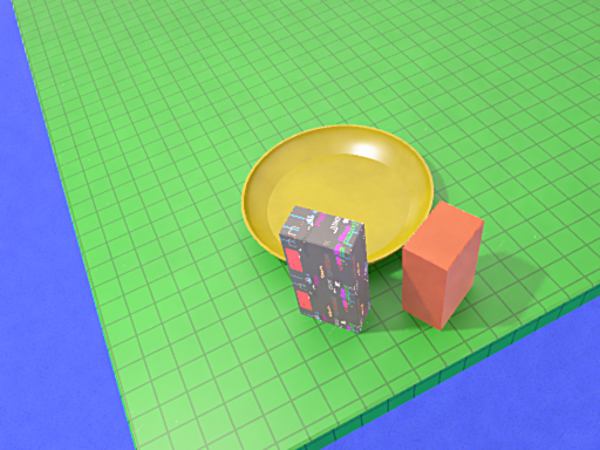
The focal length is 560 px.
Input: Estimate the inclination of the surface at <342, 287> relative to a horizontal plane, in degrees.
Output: 90
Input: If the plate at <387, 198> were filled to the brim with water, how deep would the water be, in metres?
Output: 0.020
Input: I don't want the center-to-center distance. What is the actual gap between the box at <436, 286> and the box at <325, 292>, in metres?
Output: 0.024
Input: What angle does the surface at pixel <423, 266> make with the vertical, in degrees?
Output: 0
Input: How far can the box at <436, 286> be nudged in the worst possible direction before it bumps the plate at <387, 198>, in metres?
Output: 0.021
